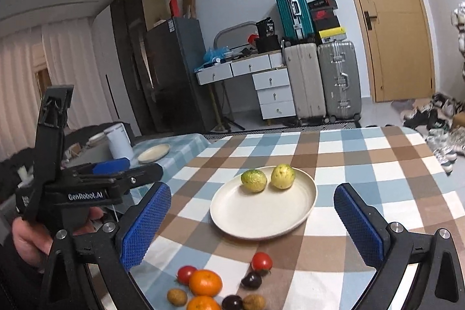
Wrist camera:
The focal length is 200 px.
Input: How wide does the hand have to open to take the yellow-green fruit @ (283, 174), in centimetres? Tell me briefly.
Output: Maybe 4.5 cm.
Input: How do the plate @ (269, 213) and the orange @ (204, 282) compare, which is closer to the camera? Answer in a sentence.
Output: The orange sits closer.
